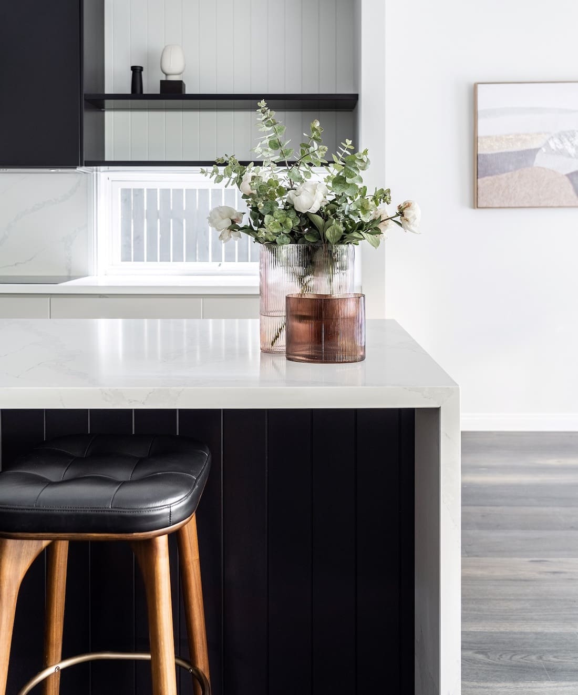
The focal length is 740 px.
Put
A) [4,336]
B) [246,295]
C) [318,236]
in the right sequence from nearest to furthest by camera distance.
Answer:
[318,236], [4,336], [246,295]

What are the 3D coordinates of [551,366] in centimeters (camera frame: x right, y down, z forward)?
(152, 11, 429)

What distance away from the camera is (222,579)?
1.66 metres

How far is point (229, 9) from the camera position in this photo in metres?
4.05

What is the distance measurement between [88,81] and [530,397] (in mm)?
2969

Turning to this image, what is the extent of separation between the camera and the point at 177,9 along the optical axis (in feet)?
13.3

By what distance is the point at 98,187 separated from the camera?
4.17 meters

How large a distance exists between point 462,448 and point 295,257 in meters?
2.67

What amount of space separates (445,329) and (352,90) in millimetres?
1428

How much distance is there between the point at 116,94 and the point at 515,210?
2254mm

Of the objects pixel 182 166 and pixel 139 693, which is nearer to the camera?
pixel 139 693

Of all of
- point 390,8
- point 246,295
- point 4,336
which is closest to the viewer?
point 4,336

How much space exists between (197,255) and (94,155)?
785 mm

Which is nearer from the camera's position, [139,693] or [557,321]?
[139,693]

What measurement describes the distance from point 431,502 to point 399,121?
3.22m

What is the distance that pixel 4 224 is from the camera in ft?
13.5

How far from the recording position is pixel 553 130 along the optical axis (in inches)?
161

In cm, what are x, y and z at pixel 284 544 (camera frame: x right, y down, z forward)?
(-1, 44, 166)

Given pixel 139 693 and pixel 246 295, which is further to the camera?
pixel 246 295

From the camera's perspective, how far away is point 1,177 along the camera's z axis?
408cm

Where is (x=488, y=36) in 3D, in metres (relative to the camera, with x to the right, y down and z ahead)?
(1.10, -1.72, 4.10)

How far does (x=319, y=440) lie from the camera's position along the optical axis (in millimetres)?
1657

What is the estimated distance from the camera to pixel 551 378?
14.1 feet
